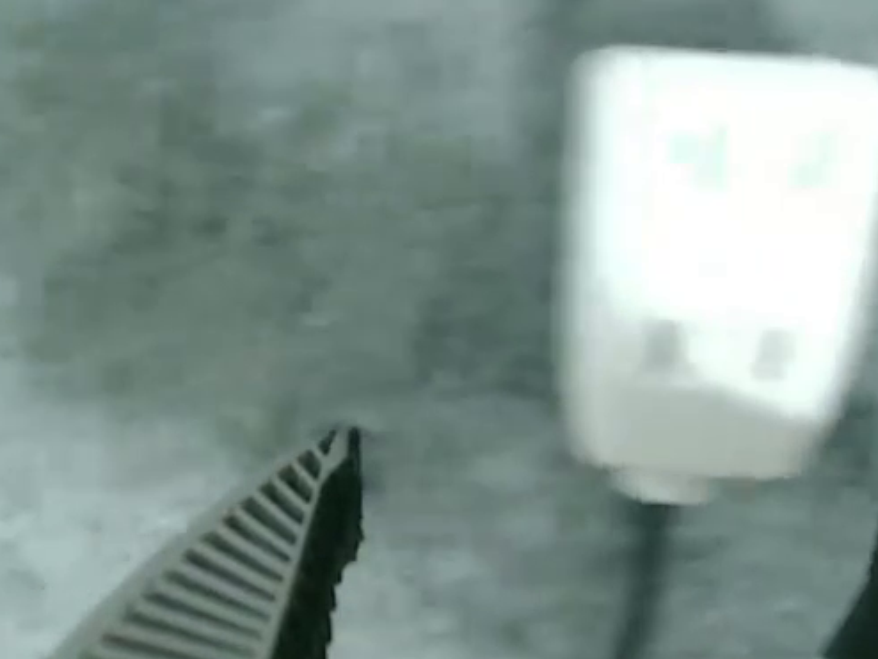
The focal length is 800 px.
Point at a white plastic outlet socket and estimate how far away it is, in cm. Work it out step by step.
Position in the image: (733, 180)
Opposite edges: (717, 476), (741, 54)
Size in the image = sqrt((741 - 717)^2 + (476 - 54)^2) = 423 px
Real size: about 4.9 cm
Depth = focal length * real size / size in the image = 800 * 4.9 / 423 = 9.3 cm
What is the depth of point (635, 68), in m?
0.08
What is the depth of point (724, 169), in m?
0.09
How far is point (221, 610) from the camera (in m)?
0.09
